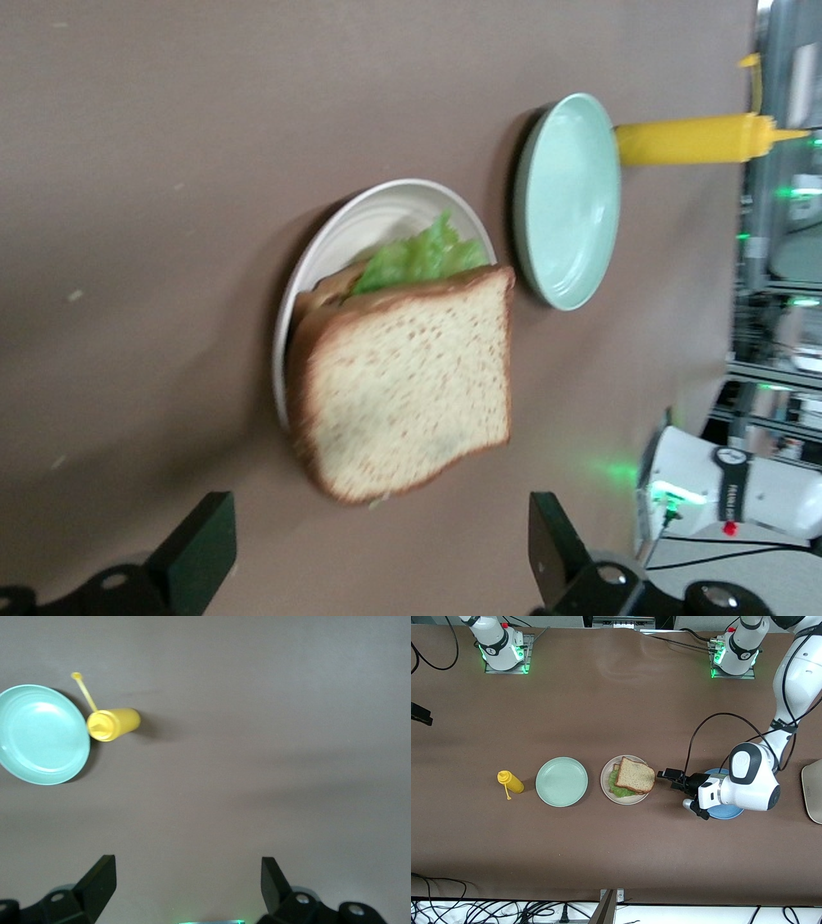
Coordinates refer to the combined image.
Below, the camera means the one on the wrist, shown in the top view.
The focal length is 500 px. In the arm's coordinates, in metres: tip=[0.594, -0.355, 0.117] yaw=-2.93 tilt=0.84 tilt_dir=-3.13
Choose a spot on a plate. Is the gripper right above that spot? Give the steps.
Plate: pixel (302, 284)
Going straight down, the gripper lands at: (207, 401)
Offset right in the image ≈ 0.053 m
Offset up in the image ≈ 0.053 m
Image right, in the arm's axes = (cos(yaw), sin(yaw)) = (cos(-2.93), sin(-2.93)) = (-0.978, -0.210)
Image up, in the arm's axes = (-sin(yaw), cos(yaw)) = (0.210, -0.978)
Move = offset right × image right + offset up × image up = 0.053 × (-0.978, -0.210) + 0.053 × (0.210, -0.978) = (-0.041, -0.063) m
Target = tip + move = (0.594, -0.355) + (-0.041, -0.063) = (0.553, -0.418) m
Length of the move = √((-0.041)² + (-0.063)²) = 0.075 m
Lined up (within 0.02 m)? 0.075 ≥ 0.02, so no
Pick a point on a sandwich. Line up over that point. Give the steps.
Sandwich: pixel (404, 391)
Going straight down, the gripper lands at: (207, 401)
Offset right in the image ≈ 0.082 m
Offset up in the image ≈ -0.006 m, after correcting for the viewing angle (in raw pixels, the point is above the landing spot)
Image right, in the arm's axes = (cos(yaw), sin(yaw)) = (cos(-2.93), sin(-2.93)) = (-0.978, -0.210)
Image up, in the arm's axes = (-sin(yaw), cos(yaw)) = (0.210, -0.978)
Move = offset right × image right + offset up × image up = 0.082 × (-0.978, -0.210) + (-0.006) × (0.210, -0.978) = (-0.081, -0.011) m
Target = tip + move = (0.594, -0.355) + (-0.081, -0.011) = (0.513, -0.366) m
Length of the move = √((-0.081)² + (-0.011)²) = 0.082 m
Lined up already (within 0.02 m)? 0.082 ≥ 0.02, so no
